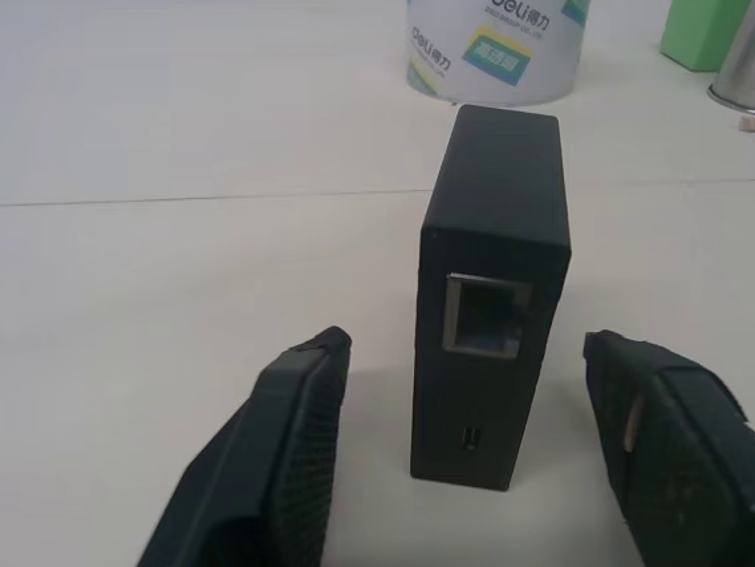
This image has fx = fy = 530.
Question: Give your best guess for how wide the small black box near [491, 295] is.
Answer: That'd be about 2.0 cm.

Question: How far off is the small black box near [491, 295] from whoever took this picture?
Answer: Depth: 7.8 cm.

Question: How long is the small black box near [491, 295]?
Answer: Probably 8.3 cm.

